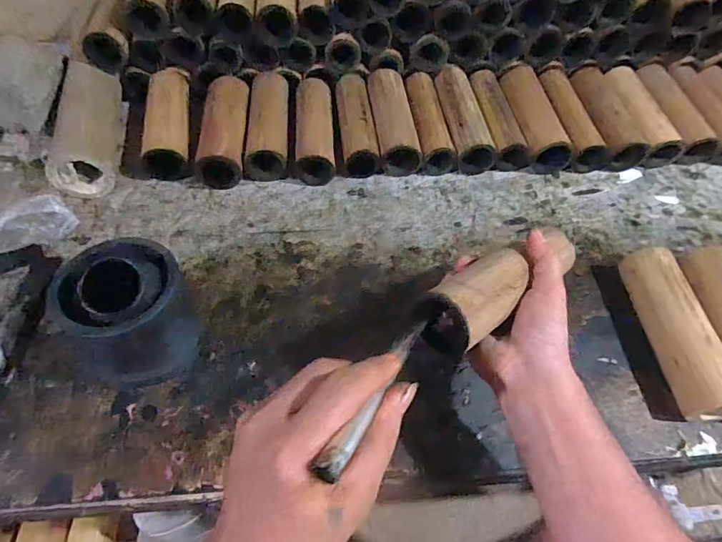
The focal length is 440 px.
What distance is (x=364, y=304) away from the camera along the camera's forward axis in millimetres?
494

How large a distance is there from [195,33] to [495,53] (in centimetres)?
43.7

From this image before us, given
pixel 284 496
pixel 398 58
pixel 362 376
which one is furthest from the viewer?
pixel 398 58

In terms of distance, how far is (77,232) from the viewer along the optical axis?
21.00 inches

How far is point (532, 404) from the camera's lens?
32.4cm

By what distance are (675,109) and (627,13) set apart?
15.4 centimetres

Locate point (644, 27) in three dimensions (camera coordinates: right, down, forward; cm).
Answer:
(42.1, -36.1, 66.0)

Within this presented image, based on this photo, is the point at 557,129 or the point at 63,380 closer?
the point at 63,380

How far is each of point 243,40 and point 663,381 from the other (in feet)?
2.192

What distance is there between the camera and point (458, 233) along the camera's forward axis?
1.840 ft

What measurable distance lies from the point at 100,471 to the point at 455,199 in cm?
49.1

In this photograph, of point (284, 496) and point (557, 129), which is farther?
point (557, 129)

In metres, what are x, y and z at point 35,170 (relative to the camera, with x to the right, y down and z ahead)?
(-0.415, -0.128, 0.567)

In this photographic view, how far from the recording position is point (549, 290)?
1.152ft

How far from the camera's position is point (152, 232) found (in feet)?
1.747

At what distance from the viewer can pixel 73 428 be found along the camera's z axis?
0.401 metres

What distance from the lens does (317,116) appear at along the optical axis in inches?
23.79

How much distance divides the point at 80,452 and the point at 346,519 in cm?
29.4

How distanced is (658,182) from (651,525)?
0.499 m

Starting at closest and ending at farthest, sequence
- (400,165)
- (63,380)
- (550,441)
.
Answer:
(550,441)
(63,380)
(400,165)

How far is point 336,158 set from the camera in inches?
23.61

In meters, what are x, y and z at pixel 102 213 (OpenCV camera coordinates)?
(-0.322, -0.072, 0.554)
